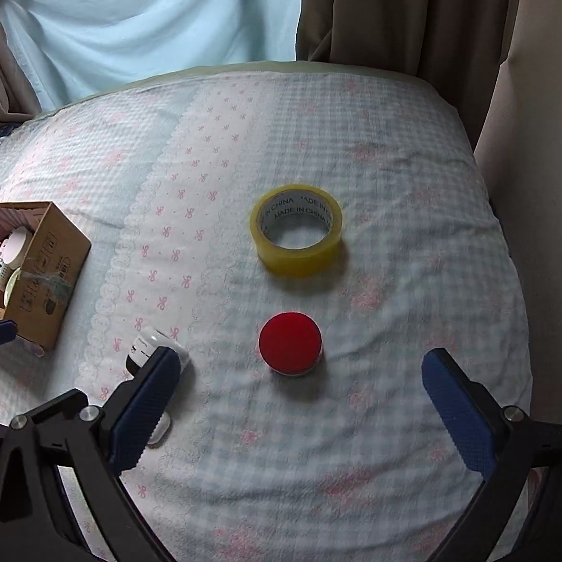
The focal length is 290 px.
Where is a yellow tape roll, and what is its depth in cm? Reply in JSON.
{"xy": [291, 199], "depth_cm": 31.9}
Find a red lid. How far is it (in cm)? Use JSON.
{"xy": [288, 339], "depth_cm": 23.4}
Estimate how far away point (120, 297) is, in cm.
30.1
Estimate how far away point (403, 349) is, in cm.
25.4
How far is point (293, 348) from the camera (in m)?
0.230
